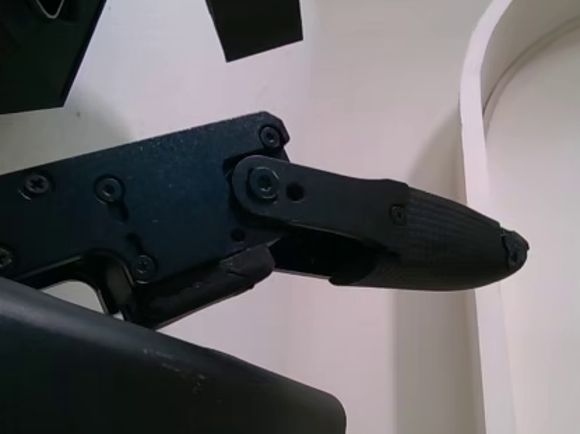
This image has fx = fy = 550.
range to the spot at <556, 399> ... 746mm
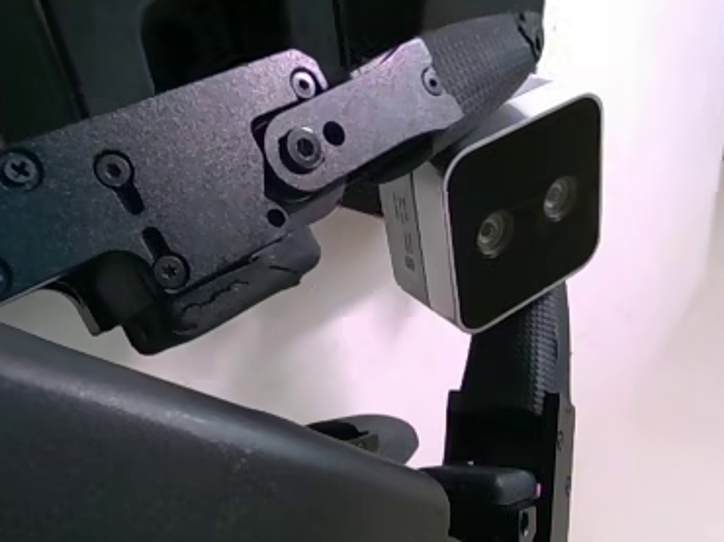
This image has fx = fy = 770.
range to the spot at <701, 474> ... 954mm
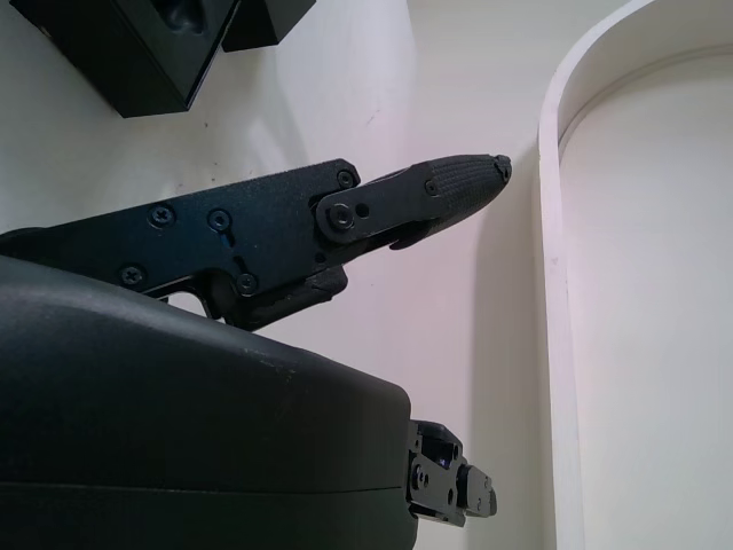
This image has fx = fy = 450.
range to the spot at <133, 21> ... 179mm
